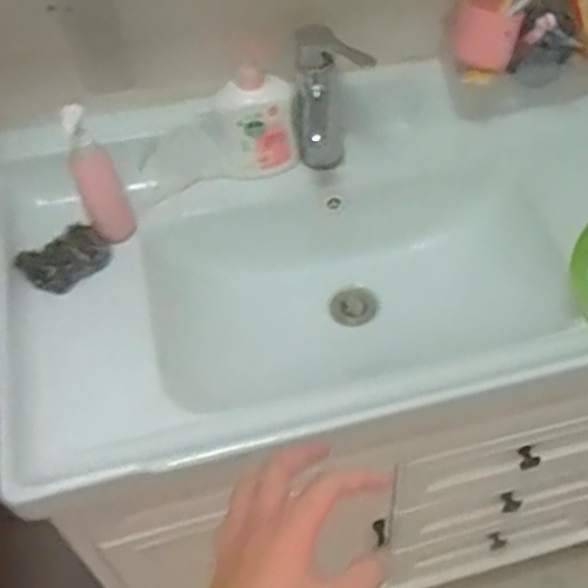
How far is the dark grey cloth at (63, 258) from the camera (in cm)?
93.7
